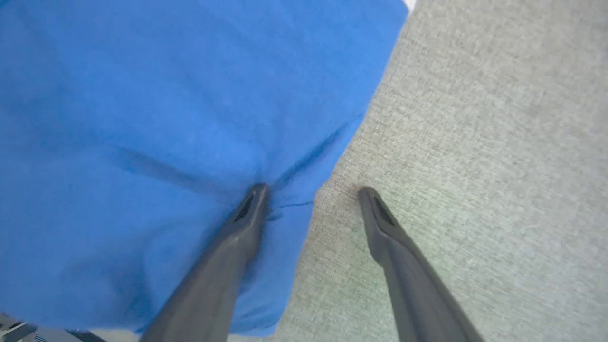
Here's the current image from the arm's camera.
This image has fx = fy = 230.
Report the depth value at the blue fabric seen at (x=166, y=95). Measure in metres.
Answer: 0.09m
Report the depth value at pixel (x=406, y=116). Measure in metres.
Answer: 0.10m
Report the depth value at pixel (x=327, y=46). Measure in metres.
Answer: 0.10m
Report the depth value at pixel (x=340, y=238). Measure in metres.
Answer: 0.10m
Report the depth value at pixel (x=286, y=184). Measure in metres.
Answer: 0.10m
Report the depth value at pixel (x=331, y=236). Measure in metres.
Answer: 0.10m
